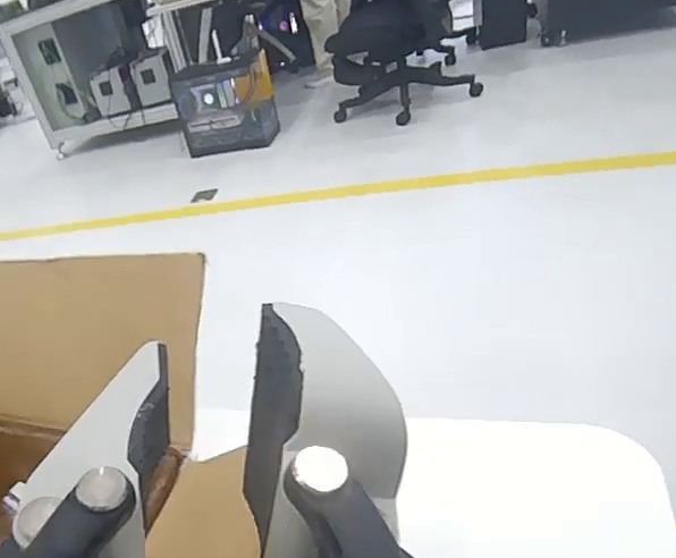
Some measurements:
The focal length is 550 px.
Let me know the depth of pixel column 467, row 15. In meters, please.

3.534

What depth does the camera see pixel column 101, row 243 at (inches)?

91.1

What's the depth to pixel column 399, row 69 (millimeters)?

2854

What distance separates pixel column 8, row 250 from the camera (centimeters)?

244.1

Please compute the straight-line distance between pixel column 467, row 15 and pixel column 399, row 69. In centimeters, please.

96.7

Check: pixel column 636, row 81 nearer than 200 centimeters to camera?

No.

